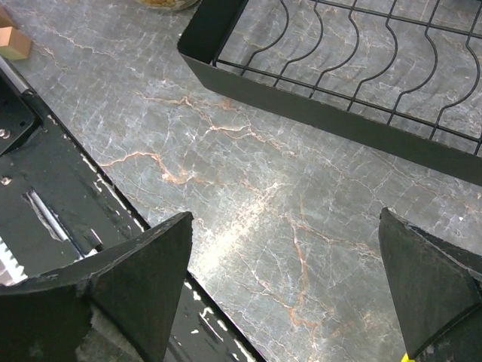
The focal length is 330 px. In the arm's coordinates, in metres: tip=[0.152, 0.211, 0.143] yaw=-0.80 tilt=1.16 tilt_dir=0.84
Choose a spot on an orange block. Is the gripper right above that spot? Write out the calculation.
Orange block: pixel (11, 43)
Going straight down, the gripper lands at: (313, 243)
Offset right in the picture ~ -0.338 m
Offset up in the picture ~ 0.226 m
Picture right, in the arm's axes = (cos(yaw), sin(yaw)) = (cos(-0.80), sin(-0.80)) = (0.697, -0.717)
Picture up, in the arm's axes = (-sin(yaw), cos(yaw)) = (0.717, 0.697)
Move = offset right * picture right + offset up * picture up = -0.338 * (0.697, -0.717) + 0.226 * (0.717, 0.697) = (-0.074, 0.400) m
Goal = tip + move = (0.152, 0.211) + (-0.074, 0.400) = (0.078, 0.611) m
Length of the move = sqrt((-0.074)**2 + 0.400**2) = 0.407 m
Lined up (within 0.02 m)? 0.407 >= 0.02, so no
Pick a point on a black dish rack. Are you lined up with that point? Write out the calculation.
Black dish rack: pixel (443, 81)
Going straight down, the gripper lands at: (313, 243)
Offset right in the picture ~ 0.122 m
Offset up in the picture ~ 0.143 m
Picture right, in the arm's axes = (cos(yaw), sin(yaw)) = (cos(-0.80), sin(-0.80)) = (0.697, -0.717)
Picture up, in the arm's axes = (-sin(yaw), cos(yaw)) = (0.717, 0.697)
Move = offset right * picture right + offset up * picture up = 0.122 * (0.697, -0.717) + 0.143 * (0.717, 0.697) = (0.188, 0.012) m
Goal = tip + move = (0.152, 0.211) + (0.188, 0.012) = (0.340, 0.223) m
Length of the move = sqrt(0.188**2 + 0.012**2) = 0.188 m
Lined up (within 0.02 m)? 0.188 >= 0.02, so no
